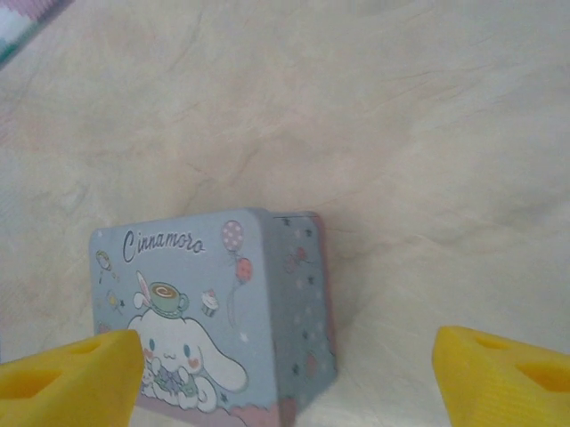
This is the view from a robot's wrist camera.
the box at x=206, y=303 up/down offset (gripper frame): 0.065 m down
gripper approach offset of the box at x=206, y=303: 0.093 m
